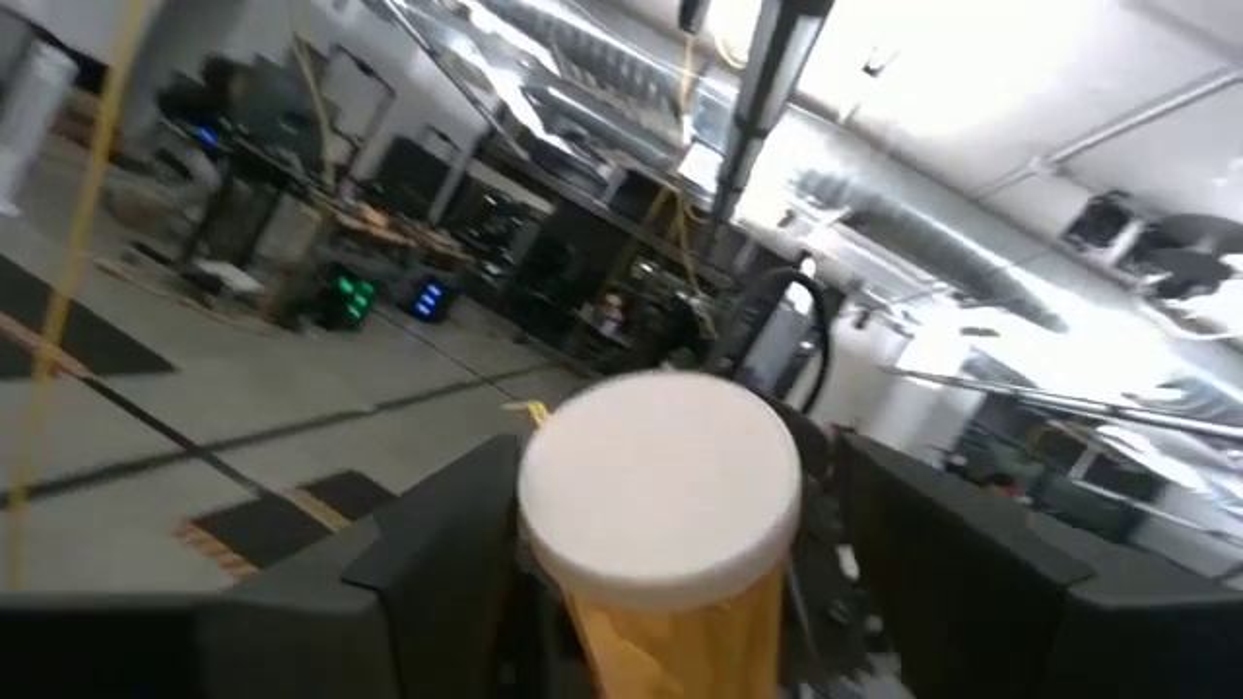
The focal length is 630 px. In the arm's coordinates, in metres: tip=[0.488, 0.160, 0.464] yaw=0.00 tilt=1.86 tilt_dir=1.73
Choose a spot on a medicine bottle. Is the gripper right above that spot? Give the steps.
Medicine bottle: at (665, 509)
Going straight down, the gripper lands at: (684, 464)
Gap right in the image ≈ -0.003 m
Gap up in the image ≈ -0.021 m
Image right, in the arm's axes = (cos(yaw), sin(yaw)) = (cos(0.00), sin(0.00)) = (1.000, 0.000)
Image up, in the arm's axes = (-sin(yaw), cos(yaw)) = (0.000, 1.000)
Move = gap right × image right + gap up × image up = -0.003 × (1.000, 0.000) + (-0.021) × (0.000, 1.000) = (-0.003, -0.021) m
Target = tip + move = (0.488, 0.160) + (-0.003, -0.021) = (0.485, 0.139) m
Distance to move = √((-0.003)² + (-0.021)²) = 0.021 m
Lined up (within 0.02 m)? 0.021 ≥ 0.02, so no
